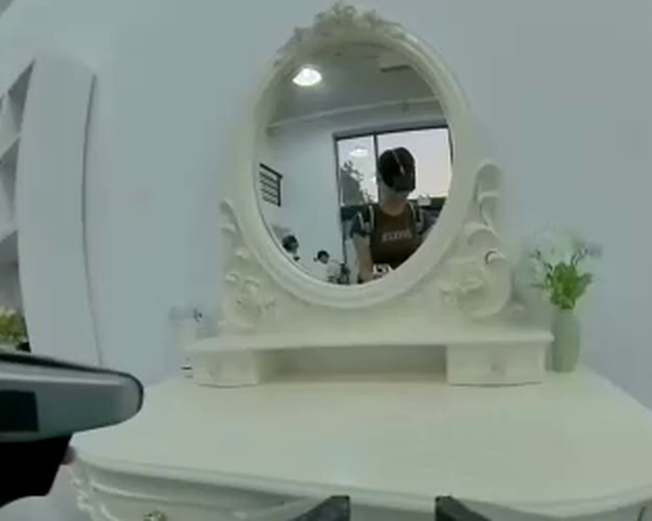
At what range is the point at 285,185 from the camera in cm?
78.9

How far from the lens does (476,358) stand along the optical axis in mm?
467

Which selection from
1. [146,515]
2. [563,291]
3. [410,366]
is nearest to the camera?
[146,515]

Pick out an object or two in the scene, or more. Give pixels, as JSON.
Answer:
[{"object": "oval mirror", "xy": [368, 167]}]

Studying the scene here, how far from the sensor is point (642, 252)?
478 millimetres

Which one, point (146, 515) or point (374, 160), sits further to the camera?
point (374, 160)

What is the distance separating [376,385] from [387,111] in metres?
0.598

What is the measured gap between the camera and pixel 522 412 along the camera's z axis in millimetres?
341

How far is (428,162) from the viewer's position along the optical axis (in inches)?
25.92

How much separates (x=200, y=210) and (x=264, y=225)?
20.1cm

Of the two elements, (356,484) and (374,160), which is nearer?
(356,484)

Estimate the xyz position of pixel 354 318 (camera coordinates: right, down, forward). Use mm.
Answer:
(59, 123, 663)

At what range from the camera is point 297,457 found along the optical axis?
0.318 meters

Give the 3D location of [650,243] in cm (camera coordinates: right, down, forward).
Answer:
(68.7, -8.7, 47.3)

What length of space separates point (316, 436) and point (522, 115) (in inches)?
28.53

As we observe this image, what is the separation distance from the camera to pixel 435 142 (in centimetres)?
65.7

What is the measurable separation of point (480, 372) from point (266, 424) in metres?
0.364

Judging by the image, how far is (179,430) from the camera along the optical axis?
434 millimetres
